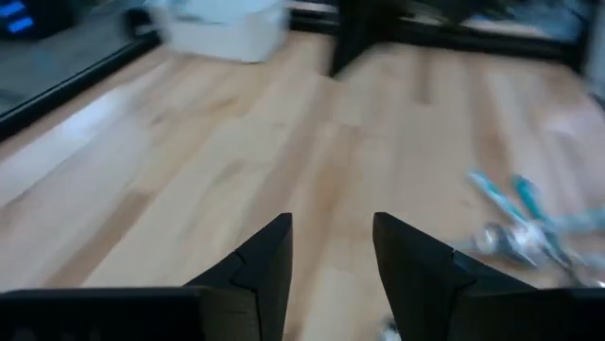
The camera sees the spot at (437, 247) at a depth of 3 inches.
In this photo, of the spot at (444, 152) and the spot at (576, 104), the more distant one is the spot at (576, 104).
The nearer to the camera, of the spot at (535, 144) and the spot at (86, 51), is the spot at (535, 144).
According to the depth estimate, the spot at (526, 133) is 15 inches from the camera.
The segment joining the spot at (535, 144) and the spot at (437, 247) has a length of 15 inches.
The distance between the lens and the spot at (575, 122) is 16 inches.
